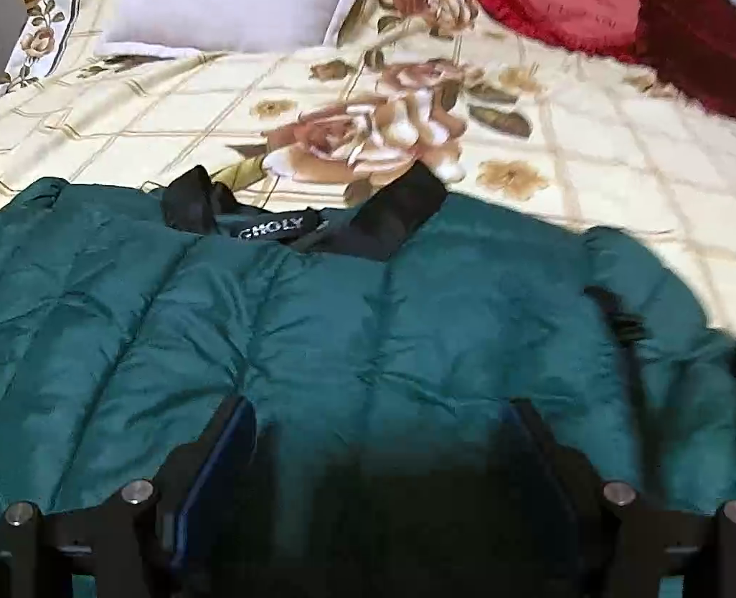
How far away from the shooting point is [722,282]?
0.783 ft

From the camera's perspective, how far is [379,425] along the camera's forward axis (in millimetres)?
142

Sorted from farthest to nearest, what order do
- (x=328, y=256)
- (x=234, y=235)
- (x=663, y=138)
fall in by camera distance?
(x=663, y=138) → (x=234, y=235) → (x=328, y=256)

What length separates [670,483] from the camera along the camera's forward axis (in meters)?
0.126

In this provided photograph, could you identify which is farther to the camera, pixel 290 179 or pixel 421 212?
pixel 290 179

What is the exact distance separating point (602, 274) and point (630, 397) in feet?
0.252

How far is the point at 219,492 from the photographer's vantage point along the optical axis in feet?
0.281

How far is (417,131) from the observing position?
0.351m

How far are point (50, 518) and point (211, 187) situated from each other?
0.227m

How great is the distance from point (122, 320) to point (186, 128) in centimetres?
28.3

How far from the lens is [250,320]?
159 millimetres

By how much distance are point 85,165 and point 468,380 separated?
0.390 metres

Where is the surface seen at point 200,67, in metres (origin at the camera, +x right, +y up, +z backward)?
(-0.218, 0.296, -0.481)

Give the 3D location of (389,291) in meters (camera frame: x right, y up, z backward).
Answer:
(0.008, 0.003, -0.170)

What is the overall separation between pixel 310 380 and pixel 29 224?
190 millimetres

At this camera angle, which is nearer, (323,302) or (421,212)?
(323,302)

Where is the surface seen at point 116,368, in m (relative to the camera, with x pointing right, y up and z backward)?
(-0.092, -0.026, -0.141)

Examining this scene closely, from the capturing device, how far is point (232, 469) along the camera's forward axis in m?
0.095

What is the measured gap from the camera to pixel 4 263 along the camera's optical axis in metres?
0.169

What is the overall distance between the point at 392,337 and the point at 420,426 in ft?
0.111

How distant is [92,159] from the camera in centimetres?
34.5

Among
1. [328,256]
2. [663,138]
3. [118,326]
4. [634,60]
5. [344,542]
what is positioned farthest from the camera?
[634,60]

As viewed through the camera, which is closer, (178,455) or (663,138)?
(178,455)
